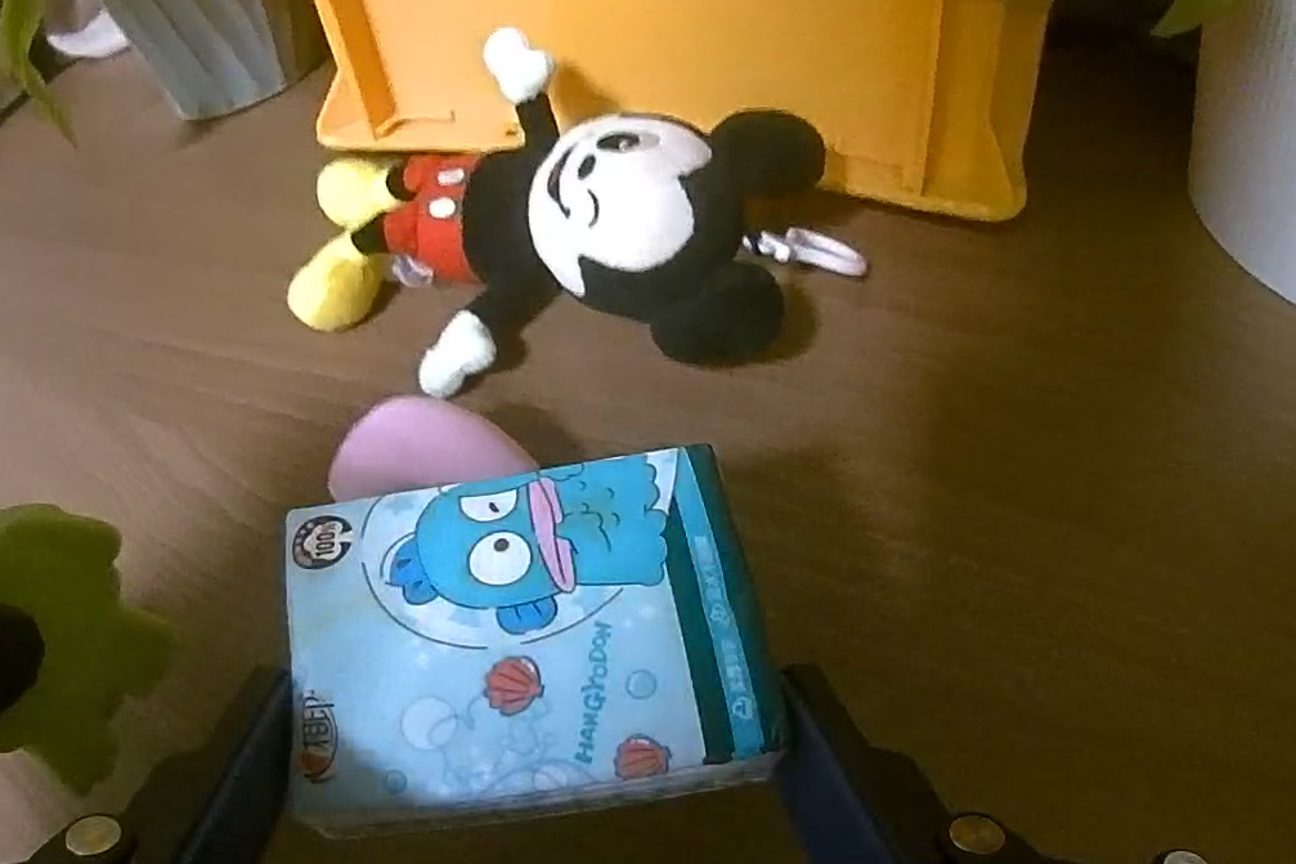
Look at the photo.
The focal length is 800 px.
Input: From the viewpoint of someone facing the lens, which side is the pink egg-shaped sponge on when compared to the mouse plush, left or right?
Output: right
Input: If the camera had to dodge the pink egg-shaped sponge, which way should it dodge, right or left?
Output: right
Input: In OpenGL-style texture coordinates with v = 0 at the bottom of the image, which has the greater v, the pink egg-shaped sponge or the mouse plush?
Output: the mouse plush
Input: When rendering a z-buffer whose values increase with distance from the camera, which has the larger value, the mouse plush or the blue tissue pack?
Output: the mouse plush
